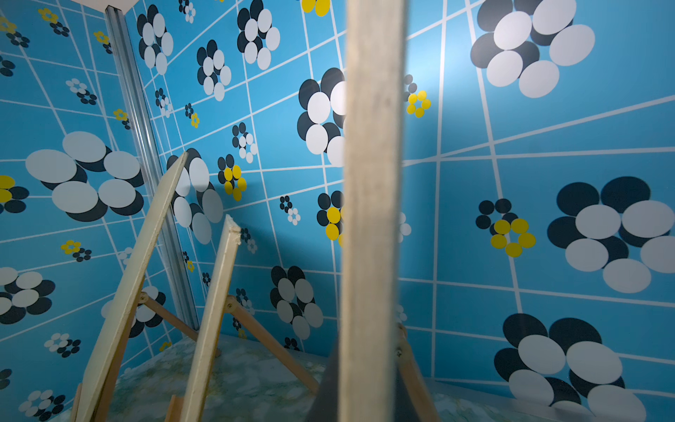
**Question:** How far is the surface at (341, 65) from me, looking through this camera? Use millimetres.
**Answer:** 423 millimetres

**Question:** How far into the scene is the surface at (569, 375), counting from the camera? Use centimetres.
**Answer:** 33.2 centimetres

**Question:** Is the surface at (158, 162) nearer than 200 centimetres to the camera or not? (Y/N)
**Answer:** Y

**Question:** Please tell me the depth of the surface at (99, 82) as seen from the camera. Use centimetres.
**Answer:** 66.6 centimetres

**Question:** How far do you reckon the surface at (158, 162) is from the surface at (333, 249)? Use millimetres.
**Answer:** 671 millimetres

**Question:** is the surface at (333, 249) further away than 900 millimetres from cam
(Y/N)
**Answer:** N

